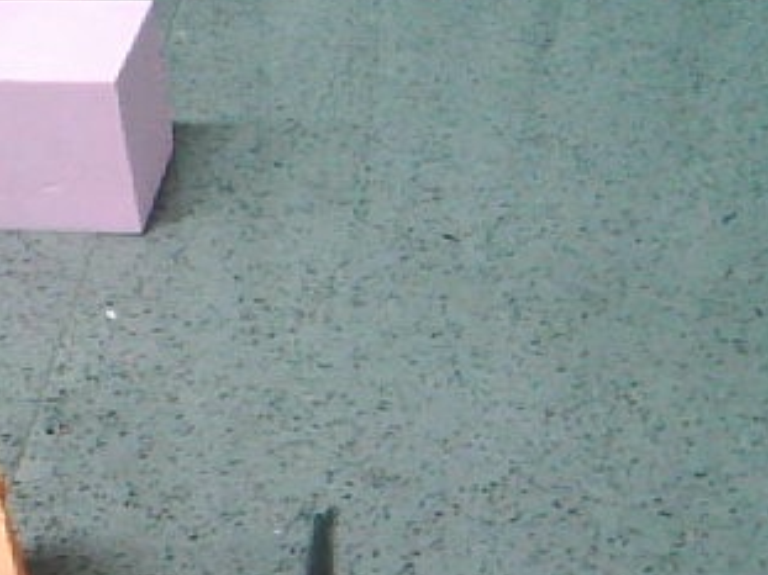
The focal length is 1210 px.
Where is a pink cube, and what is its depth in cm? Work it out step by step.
Pixel: (53, 95)
Endpoints: (51, 1), (51, 228)
Size in pixels = 228 − 1 = 227 px
Real size ≈ 8.0 cm
Depth = focal length × real size / size in pixels = 1210 × 8.0 / 227 = 42.6 cm
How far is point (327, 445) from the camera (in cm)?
34.4
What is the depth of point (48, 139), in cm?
40.6
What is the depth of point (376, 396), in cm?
35.9
